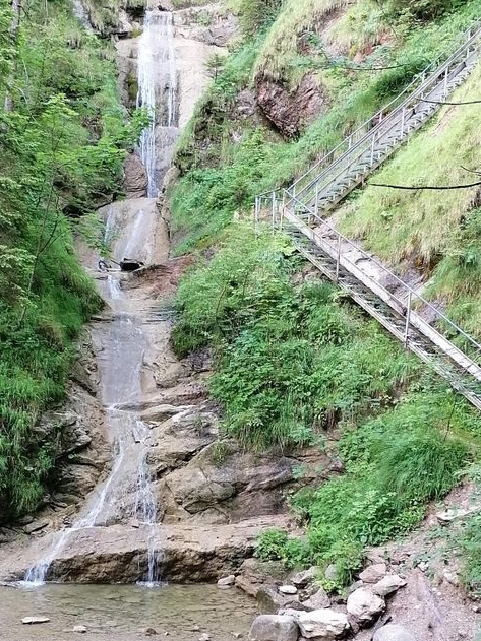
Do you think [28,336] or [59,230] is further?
[59,230]

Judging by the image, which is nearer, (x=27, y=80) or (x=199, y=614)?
(x=199, y=614)

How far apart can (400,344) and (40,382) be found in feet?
21.1

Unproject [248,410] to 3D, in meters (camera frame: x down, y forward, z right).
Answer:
(1.67, 12.50, 0.14)

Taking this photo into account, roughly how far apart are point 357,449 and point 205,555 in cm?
295

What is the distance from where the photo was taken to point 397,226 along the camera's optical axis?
13861 millimetres

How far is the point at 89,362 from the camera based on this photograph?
15276 mm

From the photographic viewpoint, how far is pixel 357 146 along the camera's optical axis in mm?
17464

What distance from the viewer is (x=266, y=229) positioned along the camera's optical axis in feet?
56.3

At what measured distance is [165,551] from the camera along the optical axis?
1045 cm

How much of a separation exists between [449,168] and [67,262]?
8.87 metres

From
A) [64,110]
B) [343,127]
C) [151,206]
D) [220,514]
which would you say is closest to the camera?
[220,514]

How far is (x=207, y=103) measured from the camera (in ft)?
81.1

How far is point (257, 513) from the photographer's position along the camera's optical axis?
37.6 feet

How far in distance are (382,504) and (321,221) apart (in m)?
8.08

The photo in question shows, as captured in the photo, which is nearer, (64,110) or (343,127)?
(64,110)

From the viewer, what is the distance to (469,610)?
678 centimetres

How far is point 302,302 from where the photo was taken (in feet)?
46.2

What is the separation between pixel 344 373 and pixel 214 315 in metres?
4.02

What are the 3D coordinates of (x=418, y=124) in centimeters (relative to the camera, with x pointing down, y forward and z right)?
(-420, 1637, 385)

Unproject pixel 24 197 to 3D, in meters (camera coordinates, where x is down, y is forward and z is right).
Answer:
(-2.48, 14.29, -4.44)

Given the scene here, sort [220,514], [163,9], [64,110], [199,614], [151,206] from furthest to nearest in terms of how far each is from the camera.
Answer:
[163,9] → [151,206] → [64,110] → [220,514] → [199,614]

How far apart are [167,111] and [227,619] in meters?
24.2
